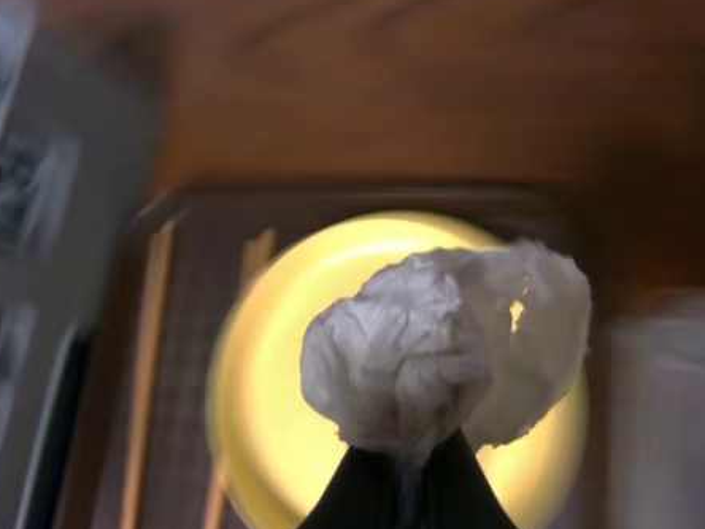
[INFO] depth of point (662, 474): 216 millimetres
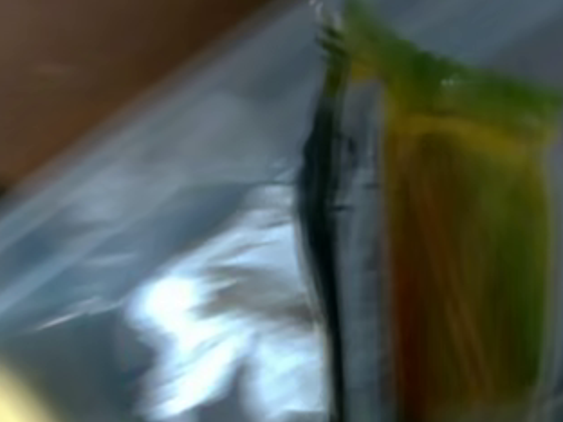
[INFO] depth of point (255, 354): 204 millimetres
